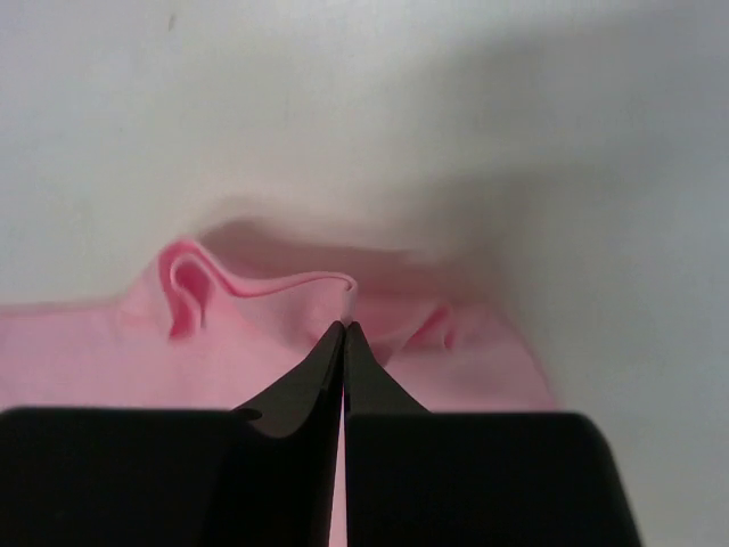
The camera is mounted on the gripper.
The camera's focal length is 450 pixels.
Measured from the camera, the spot at pixel (567,335) sits behind the spot at pixel (320,88) by 0.03 metres.
Between the spot at pixel (409,24) and the spot at pixel (342,292), the one that comes first in depth is the spot at pixel (409,24).
The distance between the lens and the spot at pixel (646,440) is 0.21 metres.
Going straight from the spot at pixel (643,443) to the spot at pixel (409,24) covers 0.21 metres.
Taking depth into account, the spot at pixel (342,292) and the spot at pixel (567,335) are 0.10 metres apart.
The segment joining the spot at pixel (646,440) and the spot at pixel (181,515) has a length of 0.24 metres.
